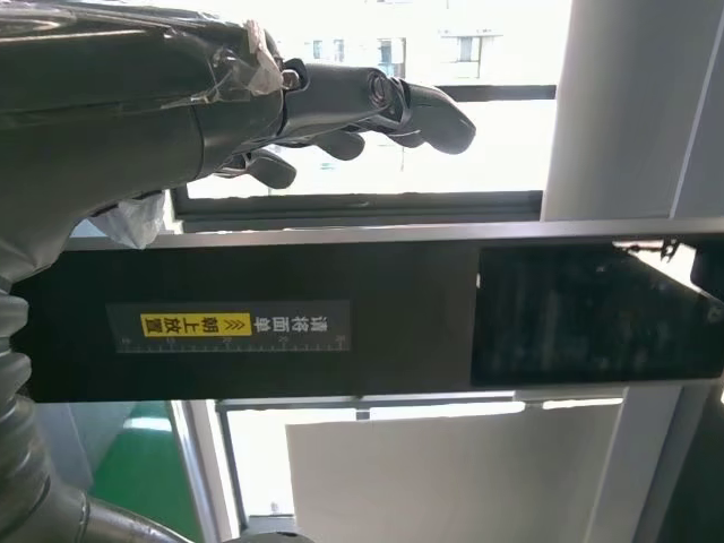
I want to know how far the spot at pixel (472,355) is from the camera. Report lengths in centimeters. No need to be exact.

roughly 43 cm

I'd like the distance from the camera to the spot at pixel (643,117). Report lengths in centimeters. No need to be exact.

roughly 234 cm

So how far away from us is the spot at pixel (480,289) in this picture in centimeters? No need to be exact.

roughly 41 cm

Could you estimate how far the spot at pixel (542,368) is from the camera in centimeters? No need to be exact.

roughly 44 cm

Depth of the spot at pixel (591,283) from the viewer in centimeters? No need to be exact.

roughly 42 cm

